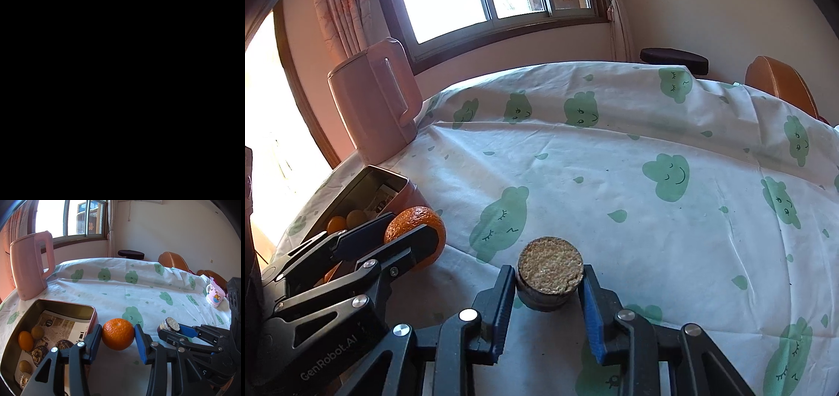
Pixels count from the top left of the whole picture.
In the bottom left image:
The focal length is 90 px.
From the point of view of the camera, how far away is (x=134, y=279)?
0.972 feet

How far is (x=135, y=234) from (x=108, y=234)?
68.9 centimetres

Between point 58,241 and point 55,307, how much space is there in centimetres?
124.5

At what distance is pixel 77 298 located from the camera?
222 millimetres

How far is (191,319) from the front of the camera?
185mm

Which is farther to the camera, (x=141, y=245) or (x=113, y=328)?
(x=141, y=245)

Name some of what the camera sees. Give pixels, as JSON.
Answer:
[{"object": "tin", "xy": [92, 314]}]

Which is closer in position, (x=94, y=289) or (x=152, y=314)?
(x=152, y=314)

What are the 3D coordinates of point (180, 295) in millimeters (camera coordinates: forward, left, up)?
(273, -223, 26)

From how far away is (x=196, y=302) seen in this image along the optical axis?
25.1 centimetres

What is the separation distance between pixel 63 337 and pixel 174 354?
0.169m

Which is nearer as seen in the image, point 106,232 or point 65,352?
point 65,352

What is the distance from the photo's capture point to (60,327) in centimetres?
15.3

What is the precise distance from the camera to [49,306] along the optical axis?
16.1cm

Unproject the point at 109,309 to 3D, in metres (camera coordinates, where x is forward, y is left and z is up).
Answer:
(0.201, 0.017, -0.014)

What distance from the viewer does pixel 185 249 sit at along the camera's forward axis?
5.182 feet

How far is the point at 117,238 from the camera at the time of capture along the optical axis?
6.462ft

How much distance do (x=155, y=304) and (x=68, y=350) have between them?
0.220m
